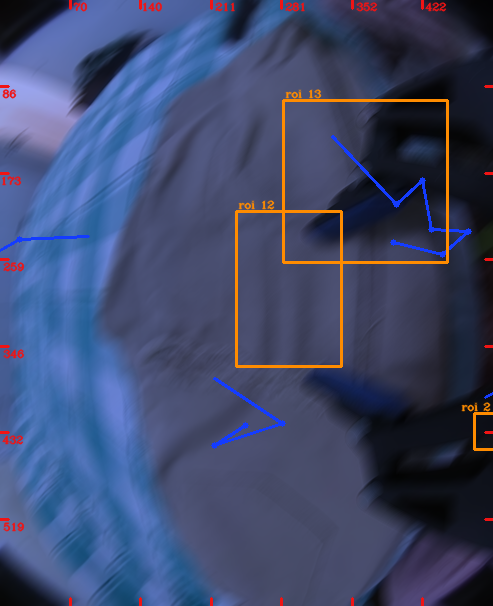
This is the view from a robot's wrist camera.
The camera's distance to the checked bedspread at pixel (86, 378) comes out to 27.8 cm.
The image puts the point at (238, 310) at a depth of 13.9 cm.
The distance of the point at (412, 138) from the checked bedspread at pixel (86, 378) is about 41.0 cm.
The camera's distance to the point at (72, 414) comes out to 30.9 cm.
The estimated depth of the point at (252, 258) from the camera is 13.5 cm.
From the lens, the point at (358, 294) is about 10.0 cm away.
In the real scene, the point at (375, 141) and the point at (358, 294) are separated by 6.8 cm, point to point.
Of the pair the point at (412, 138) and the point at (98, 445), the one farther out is the point at (98, 445).
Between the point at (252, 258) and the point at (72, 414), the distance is 43.3 cm.
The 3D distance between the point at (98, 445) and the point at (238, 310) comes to 33.4 cm.
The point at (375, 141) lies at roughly 6.3 cm from the camera.
